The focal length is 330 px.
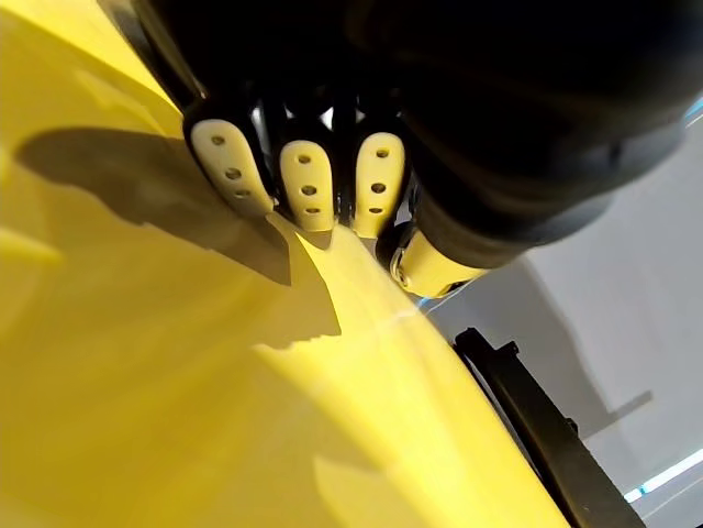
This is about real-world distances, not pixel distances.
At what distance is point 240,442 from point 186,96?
109mm

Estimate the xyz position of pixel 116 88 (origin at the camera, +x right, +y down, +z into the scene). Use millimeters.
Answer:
(-75, -56, 102)

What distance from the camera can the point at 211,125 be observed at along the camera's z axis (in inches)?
2.62

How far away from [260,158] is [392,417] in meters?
0.093

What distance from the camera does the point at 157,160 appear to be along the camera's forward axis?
93 mm

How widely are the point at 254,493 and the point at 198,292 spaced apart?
7.3cm

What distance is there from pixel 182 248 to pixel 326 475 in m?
0.094

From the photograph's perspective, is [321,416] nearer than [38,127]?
No

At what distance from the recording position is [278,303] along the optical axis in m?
0.104

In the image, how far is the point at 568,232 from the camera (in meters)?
0.070

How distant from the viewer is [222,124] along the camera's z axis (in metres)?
0.067

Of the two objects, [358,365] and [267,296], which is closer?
[267,296]

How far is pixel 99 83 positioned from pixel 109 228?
0.153ft

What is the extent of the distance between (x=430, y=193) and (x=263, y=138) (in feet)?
0.129

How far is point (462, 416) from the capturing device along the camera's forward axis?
6.65 inches

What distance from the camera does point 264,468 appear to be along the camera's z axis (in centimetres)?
10.6

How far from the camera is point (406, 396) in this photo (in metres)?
0.137

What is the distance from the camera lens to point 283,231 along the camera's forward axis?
14.0 centimetres

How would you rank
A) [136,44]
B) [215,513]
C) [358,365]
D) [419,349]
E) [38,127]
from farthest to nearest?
[419,349]
[358,365]
[136,44]
[38,127]
[215,513]

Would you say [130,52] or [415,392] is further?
[415,392]

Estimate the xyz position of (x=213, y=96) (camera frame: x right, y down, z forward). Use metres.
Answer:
(-0.029, -0.034, 0.065)

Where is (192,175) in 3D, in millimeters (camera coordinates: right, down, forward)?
(-52, -30, 104)

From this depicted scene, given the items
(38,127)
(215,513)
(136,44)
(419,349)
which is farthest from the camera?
(419,349)
